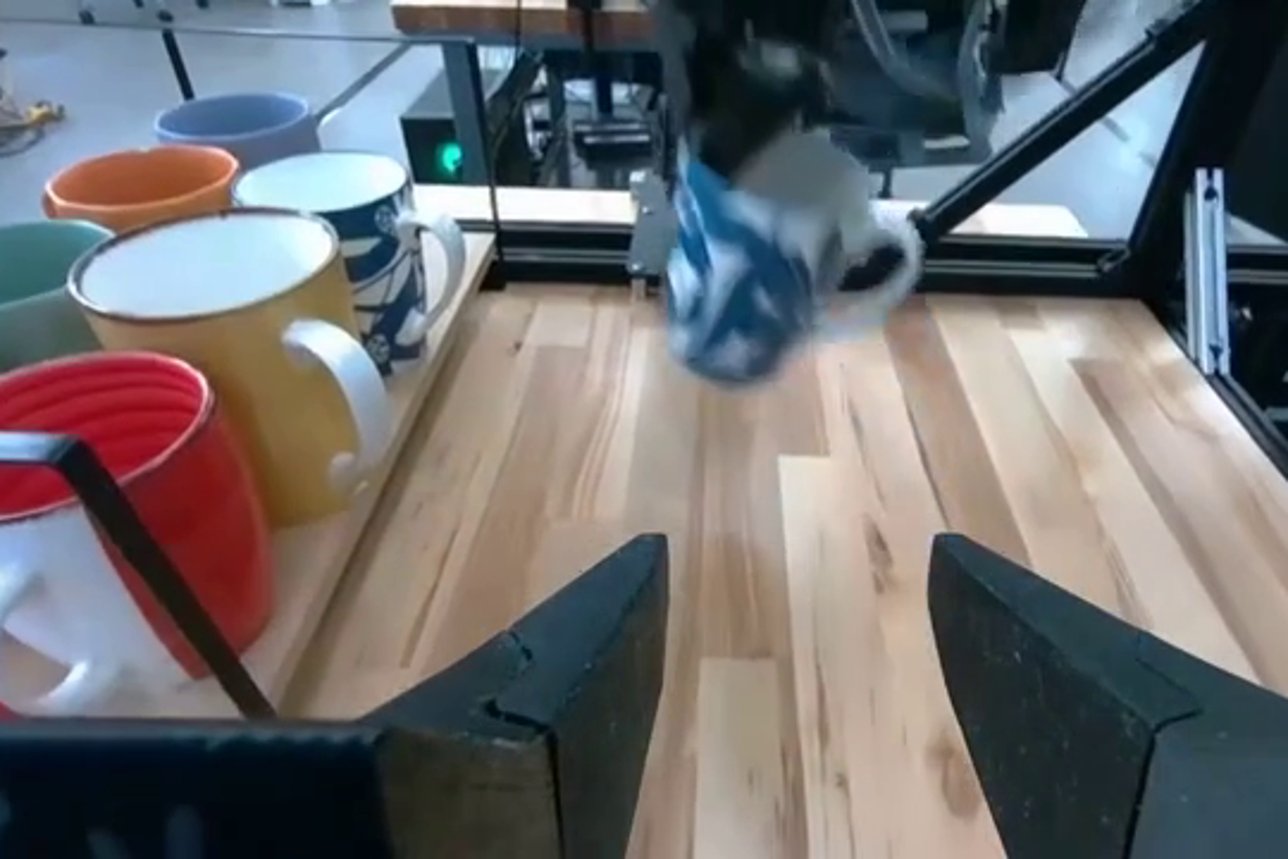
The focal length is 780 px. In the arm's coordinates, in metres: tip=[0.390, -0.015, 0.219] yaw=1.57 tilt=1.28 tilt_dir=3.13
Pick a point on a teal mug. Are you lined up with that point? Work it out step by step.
Teal mug: pixel (32, 330)
Going straight down, the gripper lands: below the image
Offset right in the image ~ -0.296 m
Offset up in the image ~ 0.196 m
Image right, in the arm's axes = (cos(yaw), sin(yaw)) = (cos(1.57), sin(1.57)) = (0.001, 1.000)
Image up, in the arm's axes = (-sin(yaw), cos(yaw)) = (-1.000, 0.001)
Move = offset right * image right + offset up * image up = -0.296 * (0.001, 1.000) + 0.196 * (-1.000, 0.001) = (-0.196, -0.296) m
New position = tip + move = (0.390, -0.015) + (-0.196, -0.296) = (0.194, -0.311) m
Distance to move = sqrt((-0.196)**2 + (-0.296)**2) = 0.355 m
Lined up (within 0.02 m)? 0.355 >= 0.02, so no
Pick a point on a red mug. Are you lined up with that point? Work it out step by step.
Red mug: pixel (58, 592)
Going straight down, the gripper lands: below the image
Offset right in the image ~ -0.212 m
Offset up in the image ~ 0.077 m
Image right, in the arm's axes = (cos(yaw), sin(yaw)) = (cos(1.57), sin(1.57)) = (0.001, 1.000)
Image up, in the arm's axes = (-sin(yaw), cos(yaw)) = (-1.000, 0.001)
Move = offset right * image right + offset up * image up = -0.212 * (0.001, 1.000) + 0.077 * (-1.000, 0.001) = (-0.077, -0.212) m
New position = tip + move = (0.390, -0.015) + (-0.077, -0.212) = (0.313, -0.227) m
Distance to move = sqrt((-0.077)**2 + (-0.212)**2) = 0.226 m
Lined up (within 0.02 m)? 0.226 >= 0.02, so no
